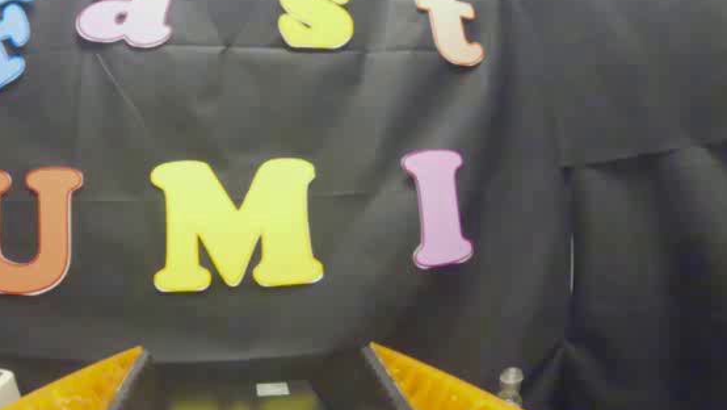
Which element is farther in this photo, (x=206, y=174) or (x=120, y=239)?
(x=206, y=174)

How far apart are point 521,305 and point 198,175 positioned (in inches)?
34.41

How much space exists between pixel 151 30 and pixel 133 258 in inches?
23.21

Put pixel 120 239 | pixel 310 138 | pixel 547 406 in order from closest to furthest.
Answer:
1. pixel 120 239
2. pixel 310 138
3. pixel 547 406

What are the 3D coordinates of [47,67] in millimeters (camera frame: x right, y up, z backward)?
(-681, 355, -695)

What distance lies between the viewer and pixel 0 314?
595 millimetres

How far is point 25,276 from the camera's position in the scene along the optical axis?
63.6cm

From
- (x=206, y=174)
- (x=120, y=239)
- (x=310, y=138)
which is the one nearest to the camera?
(x=120, y=239)

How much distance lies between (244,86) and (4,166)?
1.894 feet

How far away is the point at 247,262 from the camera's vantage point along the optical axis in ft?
2.72

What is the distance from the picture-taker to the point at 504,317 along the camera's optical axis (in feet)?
3.32

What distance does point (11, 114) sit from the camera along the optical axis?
2.145 feet

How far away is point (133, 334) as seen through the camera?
712 mm

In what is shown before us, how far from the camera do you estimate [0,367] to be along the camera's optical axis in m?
0.57

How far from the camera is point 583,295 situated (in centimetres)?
102.7

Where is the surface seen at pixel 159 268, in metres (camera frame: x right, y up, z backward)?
(-0.398, -0.151, -0.760)

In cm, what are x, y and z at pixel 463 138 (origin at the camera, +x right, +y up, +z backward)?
(25.6, 18.3, -102.2)

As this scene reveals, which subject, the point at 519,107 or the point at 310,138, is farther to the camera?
the point at 519,107

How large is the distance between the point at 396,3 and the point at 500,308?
0.96 meters

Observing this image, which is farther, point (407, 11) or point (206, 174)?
point (407, 11)

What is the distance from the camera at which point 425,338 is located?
0.94 metres

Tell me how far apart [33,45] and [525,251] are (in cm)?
134.6

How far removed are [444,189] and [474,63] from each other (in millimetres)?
429
